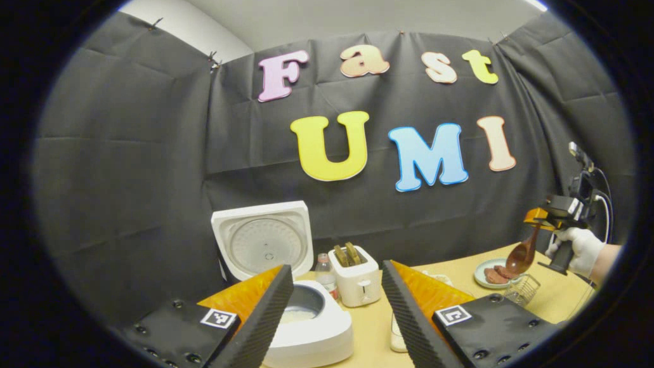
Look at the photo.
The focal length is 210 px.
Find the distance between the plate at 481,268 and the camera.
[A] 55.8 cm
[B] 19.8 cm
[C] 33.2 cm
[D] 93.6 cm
[A]
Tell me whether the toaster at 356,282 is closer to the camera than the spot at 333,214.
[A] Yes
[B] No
[A]
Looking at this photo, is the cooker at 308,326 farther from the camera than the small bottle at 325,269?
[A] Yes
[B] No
[B]
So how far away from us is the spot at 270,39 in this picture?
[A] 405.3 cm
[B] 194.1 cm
[B]
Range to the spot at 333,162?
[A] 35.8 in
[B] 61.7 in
[A]
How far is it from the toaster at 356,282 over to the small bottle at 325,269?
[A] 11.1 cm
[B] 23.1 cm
[A]
